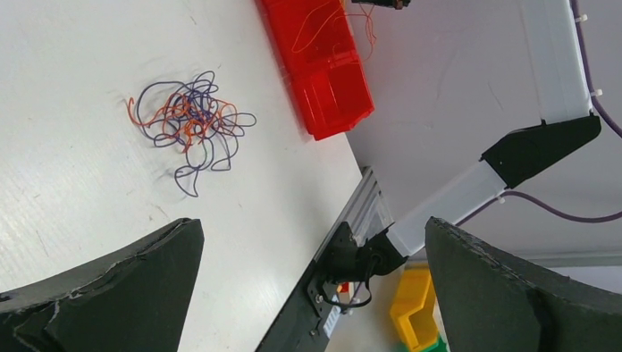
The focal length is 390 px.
Point <178, 264> appears at a camera distance of 12.4 centimetres.
From the viewpoint of this photo, point <548, 234> is 85.5 centimetres away.
The camera is separated from point <441, 48> by 75.1 centimetres.
